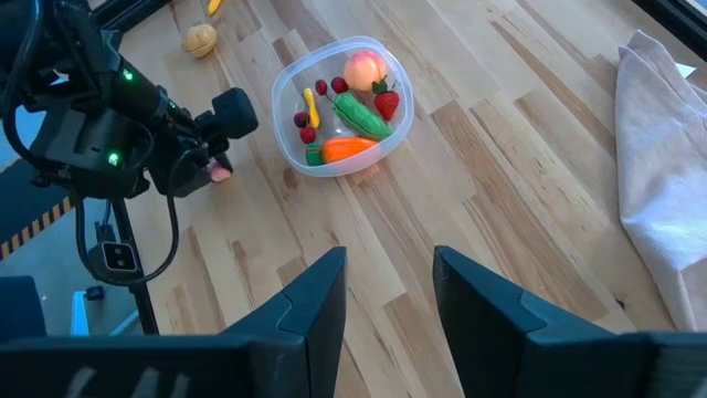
How far is the fingertip position from the orange carrot at (348,148)? Report lengths in meters. Roughly is fine. Answer in a sentence.
It's 0.34 meters.

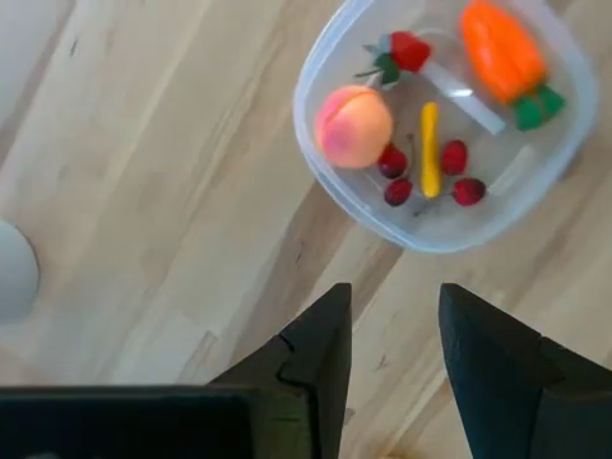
How far is the fingertip position from the orange carrot at (502,47)? Report lengths in meters. Roughly is fine. Answer in a sentence.
It's 0.21 meters.

